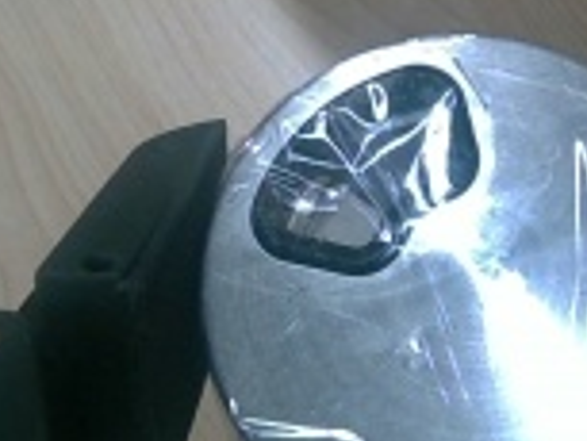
When you look at this photo, can you tell me which of the two, pixel x=63, y=124 or pixel x=573, y=366, is positioned farther away from the camera that took it?
Answer:
pixel x=63, y=124
What distance separates pixel x=63, y=74 from the camera? [metres] Roughly is fine. Digits only.
Answer:
0.29
Distance from pixel x=63, y=124 to pixel x=63, y=74? [metres] Roughly is fine. Digits only.
Answer:
0.02
Taking depth into account, what's the distance between pixel x=573, y=366 and pixel x=97, y=51? [metres] Roughly is fine. Digits only.
Answer:
0.25
is the camera less than 0.18 metres away from pixel x=97, y=51
Reply YES or NO.
Answer:
NO.
